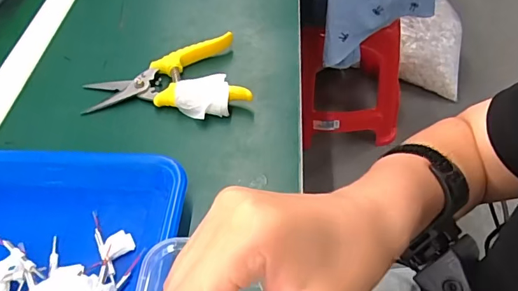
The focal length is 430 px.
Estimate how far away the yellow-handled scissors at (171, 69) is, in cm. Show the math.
Edges: (85, 87), (232, 32)
Actual span across the line of sight ≈ 16.0 cm
Span in pixels = √((232 − 85)² + (87 − 32)²) = 157 px
Distance = focal length × actual span / span in pixels = 430 × 16.0 / 157 = 43.8 cm
